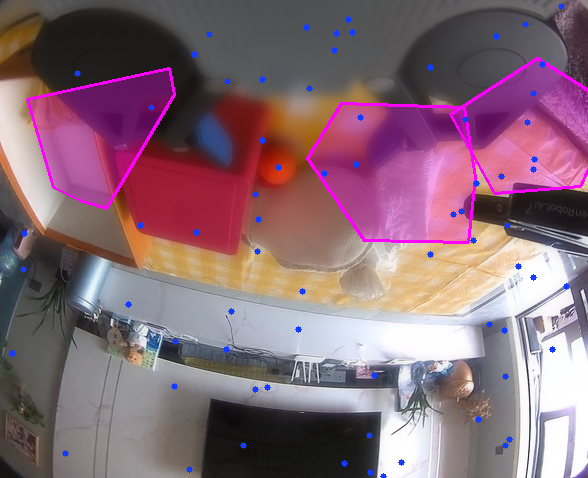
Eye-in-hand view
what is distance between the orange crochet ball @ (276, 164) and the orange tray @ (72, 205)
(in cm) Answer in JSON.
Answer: {"value_cm": 37.5}
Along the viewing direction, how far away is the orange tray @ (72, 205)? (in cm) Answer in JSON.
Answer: {"value_cm": 35.7}
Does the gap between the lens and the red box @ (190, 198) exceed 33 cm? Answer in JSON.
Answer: {"value": false}
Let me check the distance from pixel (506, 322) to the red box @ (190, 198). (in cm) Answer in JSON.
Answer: {"value_cm": 285.8}
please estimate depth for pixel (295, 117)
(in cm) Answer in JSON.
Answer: {"value_cm": 27.5}
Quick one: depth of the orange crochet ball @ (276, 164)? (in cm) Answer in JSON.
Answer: {"value_cm": 27.9}
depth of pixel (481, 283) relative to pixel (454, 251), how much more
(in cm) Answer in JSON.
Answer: {"value_cm": 9.9}
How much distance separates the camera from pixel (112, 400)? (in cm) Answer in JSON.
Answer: {"value_cm": 129.5}
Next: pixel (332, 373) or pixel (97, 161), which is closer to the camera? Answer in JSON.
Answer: {"value": "pixel (97, 161)"}
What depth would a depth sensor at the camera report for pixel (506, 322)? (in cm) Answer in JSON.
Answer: {"value_cm": 195.5}
